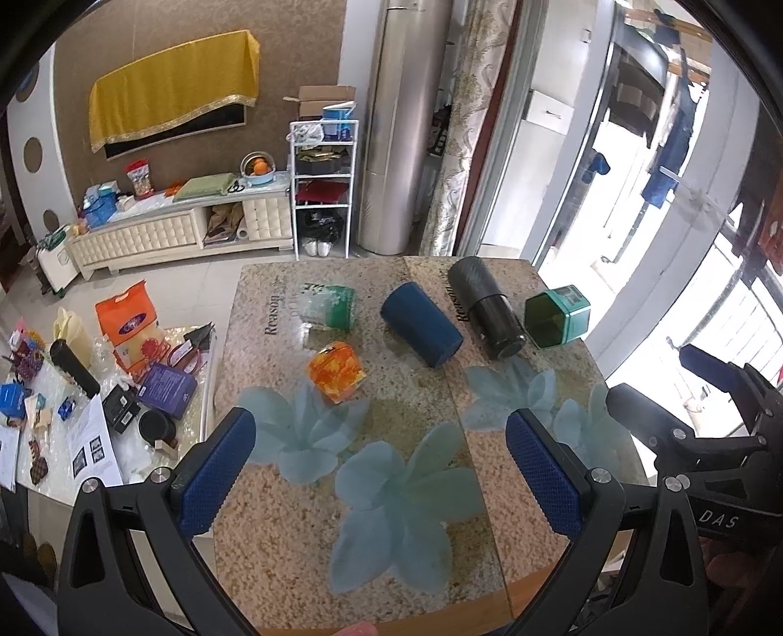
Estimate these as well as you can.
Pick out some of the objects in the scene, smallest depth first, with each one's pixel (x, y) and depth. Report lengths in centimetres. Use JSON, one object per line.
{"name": "orange crumpled packet", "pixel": [336, 370], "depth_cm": 36.5}
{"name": "green clear plastic cup", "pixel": [333, 306], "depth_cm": 44.1}
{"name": "blue cylindrical cup", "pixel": [408, 311], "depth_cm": 44.4}
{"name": "green hexagonal container", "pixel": [557, 317], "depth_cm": 45.1}
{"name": "black tumbler", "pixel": [491, 315], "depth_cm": 46.4}
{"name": "black tumbler", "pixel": [154, 425], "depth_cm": 55.5}
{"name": "purple box", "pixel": [169, 390], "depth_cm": 62.4}
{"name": "cardboard box", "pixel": [311, 100], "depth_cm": 133.3}
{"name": "white tv cabinet", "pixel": [157, 229], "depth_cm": 146.6}
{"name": "white shelf rack", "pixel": [350, 175], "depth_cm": 150.2}

